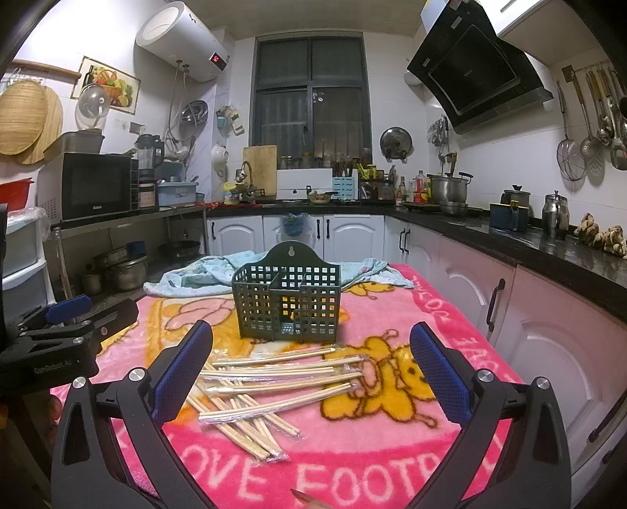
Question: Where would you grab the light-blue cloth at (x=207, y=276), its left or right side, to pull it out toward the nearest side edge of the image?
A) left B) right
Answer: A)

Question: Would rotating the camera to the right push the light-blue cloth at (x=207, y=276) further from the centre of view?
A) no B) yes
Answer: B)

